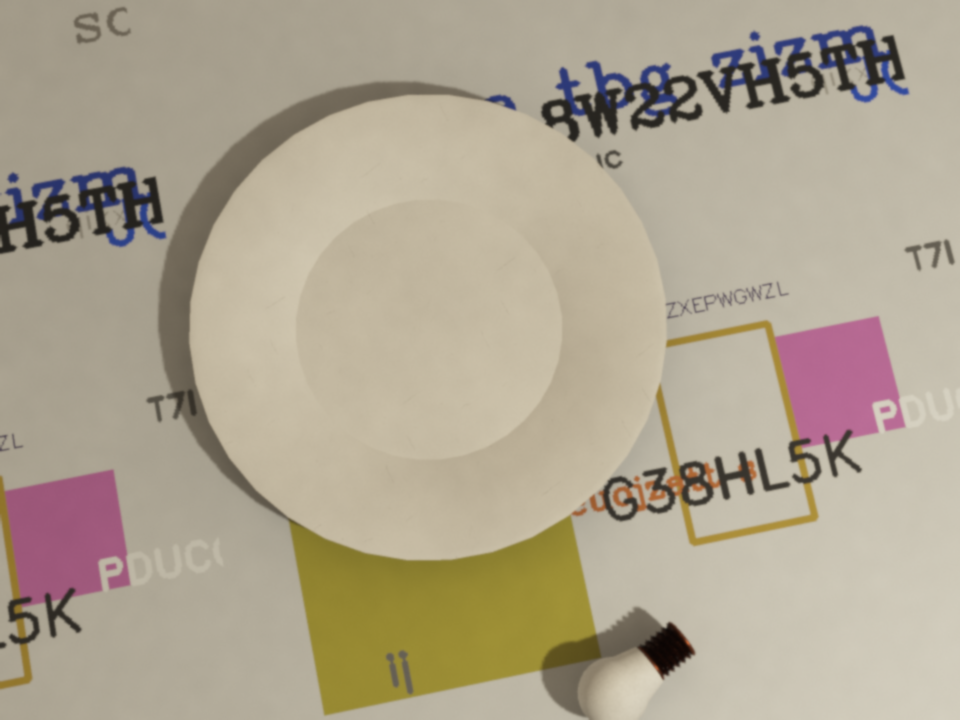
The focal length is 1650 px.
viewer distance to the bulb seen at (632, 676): 0.63 metres
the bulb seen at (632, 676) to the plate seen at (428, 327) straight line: 0.16 metres
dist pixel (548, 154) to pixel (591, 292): 0.06 metres
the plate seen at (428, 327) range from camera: 0.68 metres
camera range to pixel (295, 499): 0.65 metres
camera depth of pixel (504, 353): 0.68 metres
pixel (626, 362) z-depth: 0.67 metres
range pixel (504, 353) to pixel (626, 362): 0.05 metres
